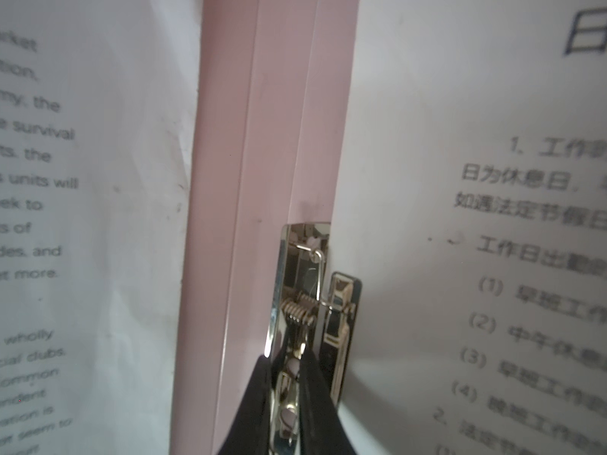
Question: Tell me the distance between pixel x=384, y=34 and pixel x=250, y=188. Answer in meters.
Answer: 0.065m

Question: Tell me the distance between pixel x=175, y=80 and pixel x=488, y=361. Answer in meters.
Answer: 0.140m

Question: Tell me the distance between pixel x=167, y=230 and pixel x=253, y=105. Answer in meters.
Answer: 0.065m

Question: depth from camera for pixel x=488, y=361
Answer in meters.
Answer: 0.075m

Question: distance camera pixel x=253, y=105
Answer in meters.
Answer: 0.097m

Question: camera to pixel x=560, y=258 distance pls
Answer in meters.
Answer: 0.063m

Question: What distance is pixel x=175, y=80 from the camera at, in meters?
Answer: 0.100m

